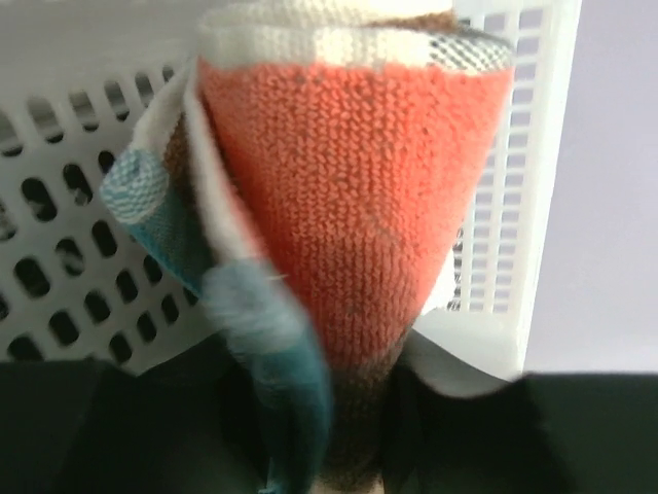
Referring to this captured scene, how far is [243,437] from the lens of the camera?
0.268ft

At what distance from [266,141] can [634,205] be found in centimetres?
53.5

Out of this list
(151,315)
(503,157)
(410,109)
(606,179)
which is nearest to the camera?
(410,109)

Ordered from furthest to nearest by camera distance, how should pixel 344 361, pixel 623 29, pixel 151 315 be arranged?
pixel 623 29 → pixel 151 315 → pixel 344 361

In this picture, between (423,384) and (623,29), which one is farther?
(623,29)

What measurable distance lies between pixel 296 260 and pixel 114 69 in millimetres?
74

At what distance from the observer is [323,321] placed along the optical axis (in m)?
0.079

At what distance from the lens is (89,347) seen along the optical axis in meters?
0.109

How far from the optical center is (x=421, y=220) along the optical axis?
72 millimetres

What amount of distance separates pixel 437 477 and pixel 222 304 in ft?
0.147

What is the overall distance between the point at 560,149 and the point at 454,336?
331mm

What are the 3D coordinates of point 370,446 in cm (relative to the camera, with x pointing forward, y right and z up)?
(9.7, 1.0, -4.8)

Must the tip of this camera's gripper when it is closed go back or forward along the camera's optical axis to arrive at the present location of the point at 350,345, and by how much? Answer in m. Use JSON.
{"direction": "back", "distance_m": 0.068}

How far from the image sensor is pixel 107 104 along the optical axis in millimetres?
103

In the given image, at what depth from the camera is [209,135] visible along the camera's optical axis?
7.2cm

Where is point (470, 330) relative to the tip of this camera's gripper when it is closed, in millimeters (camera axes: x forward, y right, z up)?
(111, 93, -33)

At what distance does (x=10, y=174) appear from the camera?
88 millimetres

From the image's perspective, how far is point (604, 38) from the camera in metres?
0.399

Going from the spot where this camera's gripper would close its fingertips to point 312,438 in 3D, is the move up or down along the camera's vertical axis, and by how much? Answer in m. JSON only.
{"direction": "down", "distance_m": 0.021}

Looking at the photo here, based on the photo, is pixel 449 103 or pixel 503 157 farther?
pixel 503 157

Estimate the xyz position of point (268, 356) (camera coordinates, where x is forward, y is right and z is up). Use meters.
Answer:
(0.073, -0.011, -0.019)

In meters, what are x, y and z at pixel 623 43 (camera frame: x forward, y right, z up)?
(0.393, 0.290, 0.205)

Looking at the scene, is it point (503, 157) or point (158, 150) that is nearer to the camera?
point (158, 150)

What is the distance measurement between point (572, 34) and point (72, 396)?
0.694ft

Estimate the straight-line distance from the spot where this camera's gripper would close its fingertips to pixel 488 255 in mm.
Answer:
128

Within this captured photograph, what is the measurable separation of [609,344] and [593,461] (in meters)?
0.661

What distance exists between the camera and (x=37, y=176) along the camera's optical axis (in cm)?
9.2
